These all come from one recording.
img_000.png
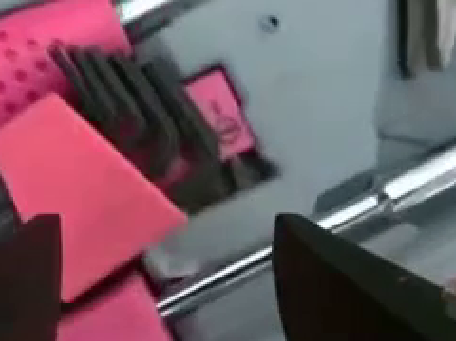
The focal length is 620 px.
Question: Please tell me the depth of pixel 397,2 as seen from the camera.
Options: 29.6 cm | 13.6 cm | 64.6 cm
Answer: 13.6 cm

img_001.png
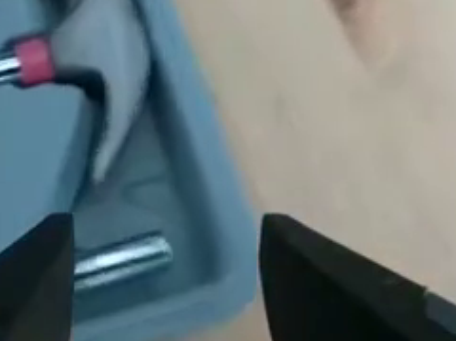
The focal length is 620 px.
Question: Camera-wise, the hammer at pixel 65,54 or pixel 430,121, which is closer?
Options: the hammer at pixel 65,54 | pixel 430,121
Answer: the hammer at pixel 65,54

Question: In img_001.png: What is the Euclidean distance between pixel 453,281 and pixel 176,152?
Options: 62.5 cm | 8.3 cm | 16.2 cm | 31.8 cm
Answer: 8.3 cm

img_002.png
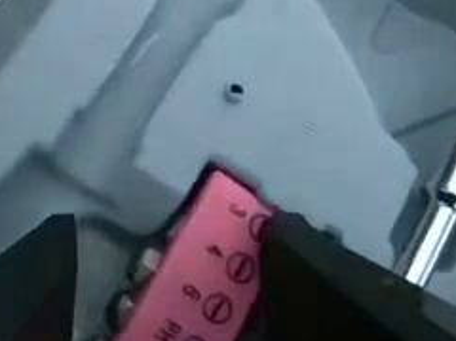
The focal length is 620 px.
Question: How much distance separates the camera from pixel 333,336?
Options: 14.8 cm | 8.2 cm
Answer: 8.2 cm

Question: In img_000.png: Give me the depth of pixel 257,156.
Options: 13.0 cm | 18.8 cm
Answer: 13.0 cm

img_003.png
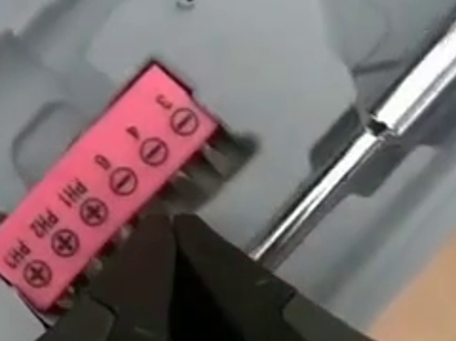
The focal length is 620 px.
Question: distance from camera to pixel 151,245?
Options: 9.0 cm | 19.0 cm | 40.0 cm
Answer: 9.0 cm

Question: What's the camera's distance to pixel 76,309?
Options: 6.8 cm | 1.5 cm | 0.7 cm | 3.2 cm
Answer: 6.8 cm

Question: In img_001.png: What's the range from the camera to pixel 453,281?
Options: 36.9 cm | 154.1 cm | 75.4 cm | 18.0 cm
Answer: 18.0 cm

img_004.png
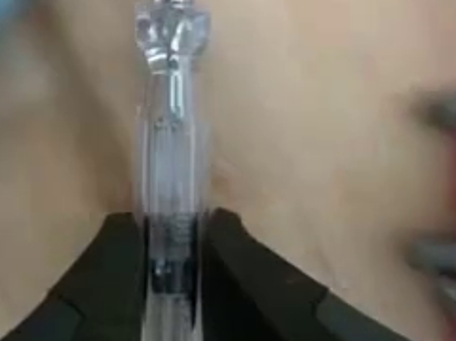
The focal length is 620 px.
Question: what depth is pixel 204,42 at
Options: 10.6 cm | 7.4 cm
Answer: 10.6 cm

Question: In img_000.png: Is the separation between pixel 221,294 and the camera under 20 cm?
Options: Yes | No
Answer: Yes

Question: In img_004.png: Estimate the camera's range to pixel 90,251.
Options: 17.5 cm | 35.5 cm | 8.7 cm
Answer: 8.7 cm

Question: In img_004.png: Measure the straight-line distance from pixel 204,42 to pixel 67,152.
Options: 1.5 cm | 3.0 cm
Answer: 3.0 cm

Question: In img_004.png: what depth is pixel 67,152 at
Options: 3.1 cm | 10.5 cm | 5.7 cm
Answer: 10.5 cm

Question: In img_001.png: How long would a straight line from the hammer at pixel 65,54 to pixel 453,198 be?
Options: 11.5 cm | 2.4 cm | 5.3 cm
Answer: 11.5 cm

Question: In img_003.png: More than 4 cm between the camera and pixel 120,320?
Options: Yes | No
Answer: Yes

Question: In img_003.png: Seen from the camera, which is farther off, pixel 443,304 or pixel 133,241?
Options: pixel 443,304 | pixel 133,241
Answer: pixel 443,304

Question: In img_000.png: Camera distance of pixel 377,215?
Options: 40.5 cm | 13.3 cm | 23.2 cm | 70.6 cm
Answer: 13.3 cm

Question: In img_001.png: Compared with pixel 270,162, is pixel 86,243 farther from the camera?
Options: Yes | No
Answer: No

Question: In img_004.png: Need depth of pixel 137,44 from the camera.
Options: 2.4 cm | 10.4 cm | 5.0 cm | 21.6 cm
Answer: 10.4 cm

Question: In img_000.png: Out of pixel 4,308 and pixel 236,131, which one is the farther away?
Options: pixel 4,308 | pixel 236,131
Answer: pixel 236,131

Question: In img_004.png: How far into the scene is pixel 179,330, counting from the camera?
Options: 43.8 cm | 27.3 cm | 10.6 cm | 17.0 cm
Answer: 10.6 cm

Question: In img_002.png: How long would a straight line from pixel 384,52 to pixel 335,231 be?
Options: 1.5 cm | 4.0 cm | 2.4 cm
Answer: 4.0 cm

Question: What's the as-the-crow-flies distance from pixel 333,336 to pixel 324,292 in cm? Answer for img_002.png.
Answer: 0.5 cm

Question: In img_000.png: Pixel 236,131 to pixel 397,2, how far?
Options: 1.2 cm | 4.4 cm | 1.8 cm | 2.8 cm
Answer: 4.4 cm

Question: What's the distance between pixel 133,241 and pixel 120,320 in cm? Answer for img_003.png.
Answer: 2.6 cm

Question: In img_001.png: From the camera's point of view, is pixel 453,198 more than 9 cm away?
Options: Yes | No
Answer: Yes

